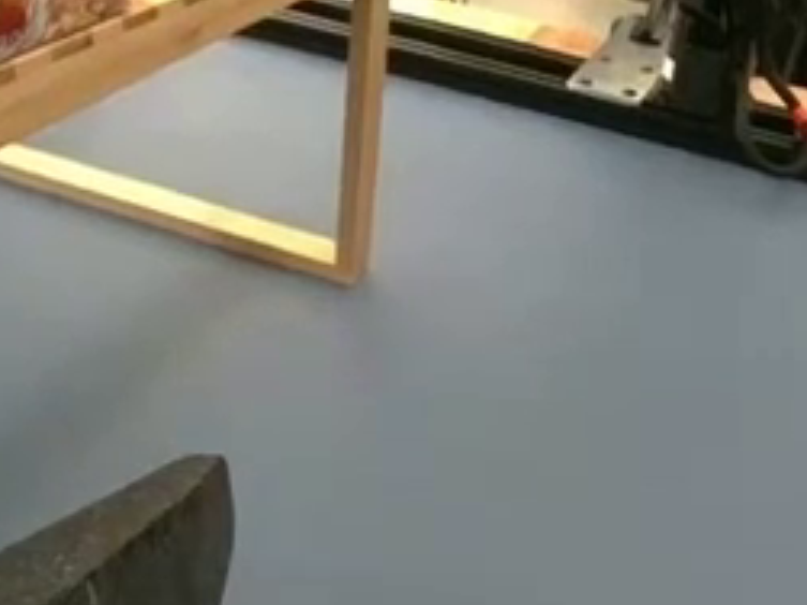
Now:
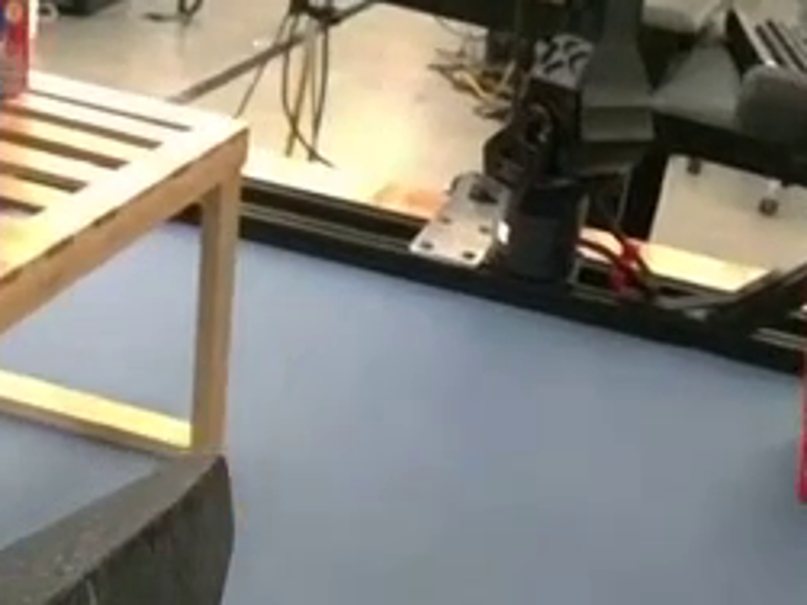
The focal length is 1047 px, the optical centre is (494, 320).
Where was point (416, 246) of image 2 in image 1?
[573, 82]
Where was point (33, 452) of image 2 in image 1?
[178, 263]
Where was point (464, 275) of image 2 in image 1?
[624, 113]
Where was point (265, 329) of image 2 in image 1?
[410, 161]
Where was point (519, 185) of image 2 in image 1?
[691, 11]
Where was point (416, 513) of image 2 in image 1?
[569, 343]
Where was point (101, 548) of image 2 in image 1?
on the gripper
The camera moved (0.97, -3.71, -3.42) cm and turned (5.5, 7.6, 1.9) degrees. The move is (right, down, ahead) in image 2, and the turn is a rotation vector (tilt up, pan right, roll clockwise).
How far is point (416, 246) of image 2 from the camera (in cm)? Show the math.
In image 1: (573, 82)
Lens distortion: small
Corrected for the turn = (573, 82) rotated by (-5.5, -7.6, -1.9) degrees = (428, 186)
Parallax in y = 186 - 246 = -60 px
Pixels from centre = 186 - 320 = -134 px
Depth = (focal length * move down - pixels from centre * move ahead) / parallax = (1047 * (-3.71) - (-134) * (-3.42)) / (-60) = (-3884.37 - 458.28) / (-60) = -4342.65 / (-60) = 72.4 cm
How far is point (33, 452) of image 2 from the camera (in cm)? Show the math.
In image 1: (178, 263)
Lens distortion: small
Corrected for the turn = (178, 263) rotated by (-5.5, -7.6, -1.9) degrees = (19, 377)
Parallax in y = 377 - 452 = -75 px
Pixels from centre = 377 - 320 = 57 px
Depth = (focal length * move down - pixels from centre * move ahead) / parallax = (1047 * (-3.71) - 57 * (-3.42)) / (-75) = (-3884.37 - (-194.94)) / (-75) = -3689.43 / (-75) = 49.2 cm
